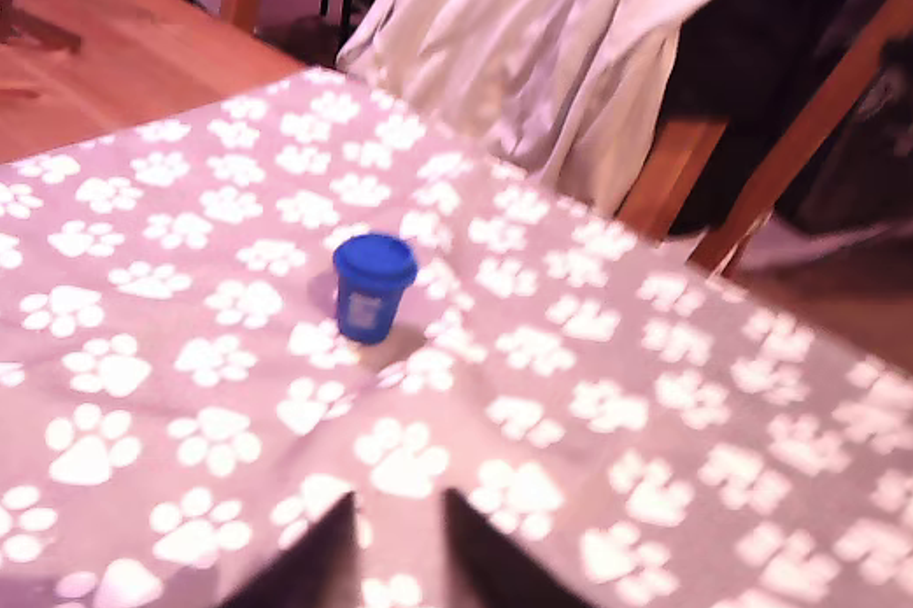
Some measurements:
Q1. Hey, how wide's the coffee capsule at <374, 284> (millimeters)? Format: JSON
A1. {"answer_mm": 29}

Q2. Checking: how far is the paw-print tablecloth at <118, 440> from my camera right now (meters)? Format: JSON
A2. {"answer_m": 0.281}

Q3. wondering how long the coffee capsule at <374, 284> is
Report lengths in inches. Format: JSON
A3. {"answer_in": 1.9}

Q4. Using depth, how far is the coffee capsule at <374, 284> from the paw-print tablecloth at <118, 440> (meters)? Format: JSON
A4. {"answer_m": 0.114}

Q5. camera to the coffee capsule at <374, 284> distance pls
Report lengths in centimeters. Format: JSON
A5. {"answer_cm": 31.8}

